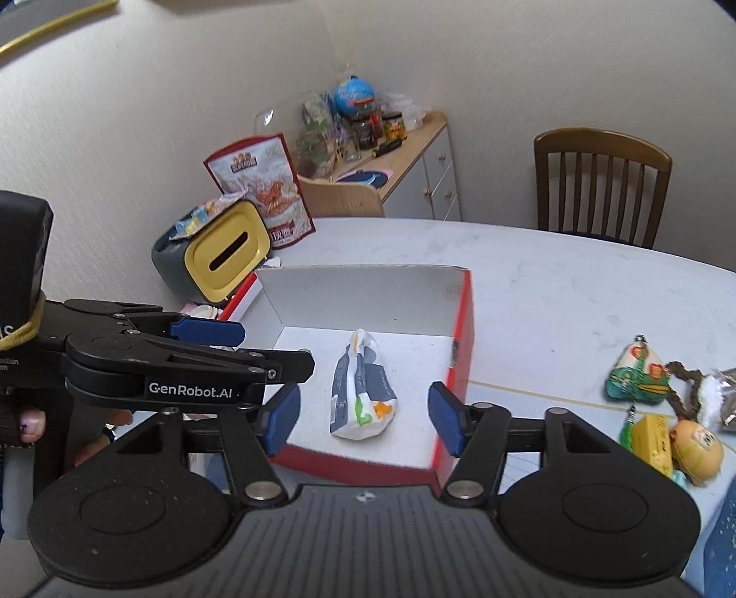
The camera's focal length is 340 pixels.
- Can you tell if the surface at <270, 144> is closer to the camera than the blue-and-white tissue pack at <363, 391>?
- No
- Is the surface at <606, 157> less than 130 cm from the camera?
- Yes
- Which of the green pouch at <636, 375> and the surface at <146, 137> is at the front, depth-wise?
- The green pouch at <636, 375>
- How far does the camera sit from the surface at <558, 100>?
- 79.5 cm
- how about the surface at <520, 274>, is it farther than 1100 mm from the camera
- No
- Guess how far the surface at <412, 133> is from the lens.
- 95.9 cm
